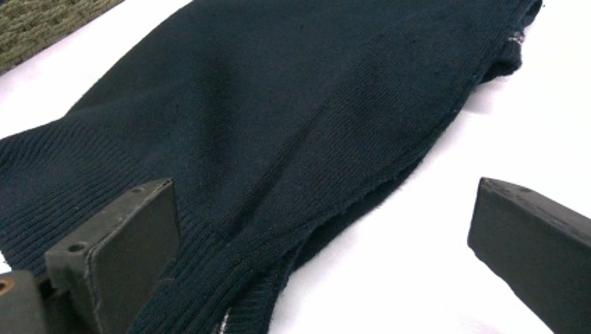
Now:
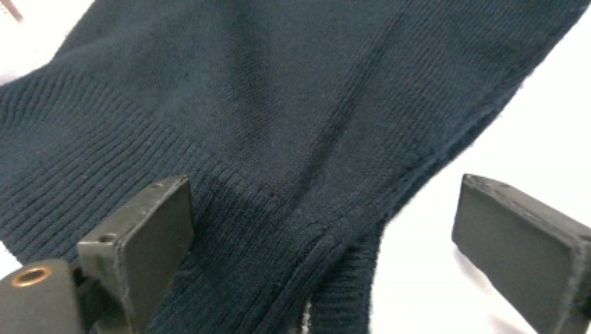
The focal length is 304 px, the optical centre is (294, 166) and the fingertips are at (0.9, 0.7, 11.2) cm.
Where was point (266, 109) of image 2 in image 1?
[223, 166]
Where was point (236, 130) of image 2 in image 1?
[197, 180]
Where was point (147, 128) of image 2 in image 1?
[132, 173]
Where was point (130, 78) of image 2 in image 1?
[125, 133]
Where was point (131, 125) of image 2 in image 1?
[120, 170]
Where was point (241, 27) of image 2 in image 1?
[216, 100]
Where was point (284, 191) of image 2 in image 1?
[221, 229]
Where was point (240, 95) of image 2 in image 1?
[205, 154]
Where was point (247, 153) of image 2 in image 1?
[202, 199]
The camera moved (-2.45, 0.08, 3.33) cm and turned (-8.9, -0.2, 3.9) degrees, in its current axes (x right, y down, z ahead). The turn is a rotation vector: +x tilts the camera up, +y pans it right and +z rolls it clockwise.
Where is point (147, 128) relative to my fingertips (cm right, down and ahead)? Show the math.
Match in image 1: (132, 173)
Lens distortion: small
Corrected for the turn = (132, 173) rotated by (8.9, 0.2, -3.9) degrees = (132, 137)
Disparity in x = 132 - 147 = -15 px
Pixels from centre = 132 - 294 = -162 px
Depth = (focal length × move right - pixels from centre × move ahead) / disparity = (304 × (-2.45) - (-162) × 3.33) / (-15) = (-744.8 - (-539.46)) / (-15) = -205.34 / (-15) = 13.7 cm
Right of the camera = (x - centre x) × depth / focal length = (147 - 294) × 13.7 / 304 = -6.6 cm
Down from the camera = (y - centre y) × depth / focal length = (128 - 166) × 13.7 / 304 = -1.7 cm
Offset = (right, down, depth) - fingertips = (-6.6, -1.7, 13.7) - (0.9, 0.7, 11.2) = (-7.5, -2.4, 2.5) cm
Between the fingers? no
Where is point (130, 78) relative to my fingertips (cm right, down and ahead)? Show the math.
Match in image 1: (125, 133)
Lens distortion: small
Corrected for the turn = (125, 133) rotated by (8.9, 0.2, -3.9) degrees = (118, 96)
Disparity in y = 96 - 78 = 18 px
Pixels from centre = 96 - 166 = -70 px
Depth = (focal length × move down - pixels from centre × move ahead) / disparity = (304 × 0.08 - (-70) × 3.33) / 18 = (24.32 - (-233.1)) / 18 = 257.42 / 18 = 14.3 cm
Right of the camera = (x - centre x) × depth / focal length = (130 - 294) × 14.3 / 304 = -7.7 cm
Down from the camera = (y - centre y) × depth / focal length = (78 - 166) × 14.3 / 304 = -4.1 cm
Offset = (right, down, depth) - fingertips = (-7.7, -4.1, 14.3) - (0.9, 0.7, 11.2) = (-8.6, -4.8, 3.1) cm
Between the fingers? no
